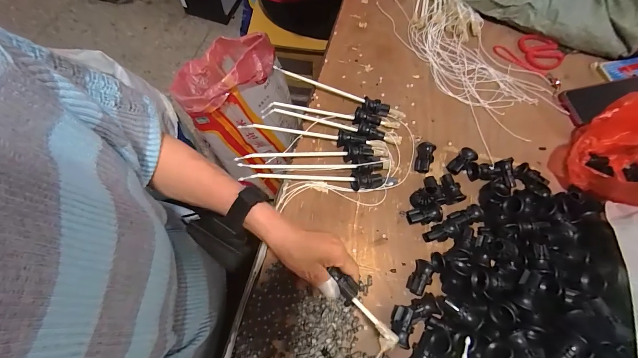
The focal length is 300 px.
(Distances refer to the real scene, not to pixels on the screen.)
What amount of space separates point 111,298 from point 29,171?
0.095 m

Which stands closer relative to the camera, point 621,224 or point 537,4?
point 621,224

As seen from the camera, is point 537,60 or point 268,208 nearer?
point 268,208

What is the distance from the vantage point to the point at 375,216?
0.464 metres

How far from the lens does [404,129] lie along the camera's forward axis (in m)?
0.526

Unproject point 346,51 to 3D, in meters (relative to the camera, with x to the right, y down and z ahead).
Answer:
(0.055, -0.253, 0.589)

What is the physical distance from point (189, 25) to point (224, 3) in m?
0.212

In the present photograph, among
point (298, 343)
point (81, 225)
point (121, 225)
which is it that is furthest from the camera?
point (298, 343)

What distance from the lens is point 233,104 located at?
73.1 centimetres

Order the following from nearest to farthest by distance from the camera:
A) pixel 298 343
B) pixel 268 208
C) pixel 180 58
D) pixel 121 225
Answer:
pixel 121 225, pixel 268 208, pixel 298 343, pixel 180 58

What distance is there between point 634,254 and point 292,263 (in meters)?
0.404

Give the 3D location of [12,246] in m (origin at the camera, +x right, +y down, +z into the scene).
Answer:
(-0.160, 0.036, 0.156)

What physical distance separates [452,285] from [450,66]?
1.385 feet

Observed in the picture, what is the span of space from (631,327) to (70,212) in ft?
1.715

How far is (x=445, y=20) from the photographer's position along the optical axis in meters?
0.623

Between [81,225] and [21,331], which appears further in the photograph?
[81,225]

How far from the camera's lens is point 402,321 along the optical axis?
1.240 ft

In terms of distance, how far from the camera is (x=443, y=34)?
0.619 meters

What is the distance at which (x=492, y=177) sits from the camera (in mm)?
490

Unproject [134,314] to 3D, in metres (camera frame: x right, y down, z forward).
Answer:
(-0.138, 0.101, 0.221)

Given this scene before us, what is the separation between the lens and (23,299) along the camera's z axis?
0.156m

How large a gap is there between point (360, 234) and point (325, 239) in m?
0.128

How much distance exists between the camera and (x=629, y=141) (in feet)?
1.498
